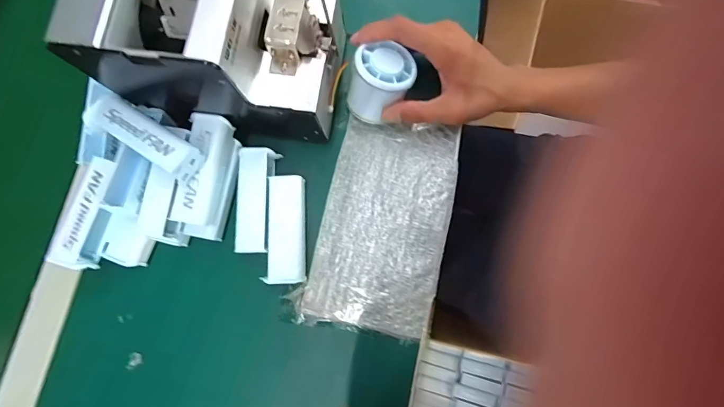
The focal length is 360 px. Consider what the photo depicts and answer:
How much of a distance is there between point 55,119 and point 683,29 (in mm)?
1248

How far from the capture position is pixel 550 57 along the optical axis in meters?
0.866

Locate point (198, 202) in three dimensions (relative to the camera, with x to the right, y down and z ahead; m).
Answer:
(-0.146, -0.001, 0.326)

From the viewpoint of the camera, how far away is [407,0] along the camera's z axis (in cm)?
42.9

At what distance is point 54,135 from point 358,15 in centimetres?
57.3

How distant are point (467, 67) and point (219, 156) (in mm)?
240

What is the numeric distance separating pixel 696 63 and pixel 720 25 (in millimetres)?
81

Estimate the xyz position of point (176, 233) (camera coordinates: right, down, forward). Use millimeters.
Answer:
(-176, 28, 345)

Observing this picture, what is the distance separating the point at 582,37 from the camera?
0.822m

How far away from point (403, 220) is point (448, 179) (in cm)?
6.0

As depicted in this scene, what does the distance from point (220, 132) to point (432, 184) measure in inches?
8.15

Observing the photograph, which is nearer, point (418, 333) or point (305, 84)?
point (305, 84)

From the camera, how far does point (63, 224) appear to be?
0.335m

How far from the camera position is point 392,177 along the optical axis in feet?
1.190

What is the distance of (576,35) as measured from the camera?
82.4cm

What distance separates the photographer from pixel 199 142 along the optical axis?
1.095 ft

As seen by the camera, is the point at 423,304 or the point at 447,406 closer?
the point at 423,304

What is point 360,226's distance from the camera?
35.9cm

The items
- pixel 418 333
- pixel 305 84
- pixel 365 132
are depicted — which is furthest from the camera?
pixel 365 132

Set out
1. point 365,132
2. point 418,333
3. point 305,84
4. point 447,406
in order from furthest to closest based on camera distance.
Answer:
point 447,406 > point 365,132 > point 418,333 > point 305,84

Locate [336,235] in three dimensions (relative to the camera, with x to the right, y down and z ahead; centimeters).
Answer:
(-2.5, 3.1, 35.8)

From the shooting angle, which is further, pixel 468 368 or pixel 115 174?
pixel 468 368

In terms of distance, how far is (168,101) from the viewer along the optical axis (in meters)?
0.338
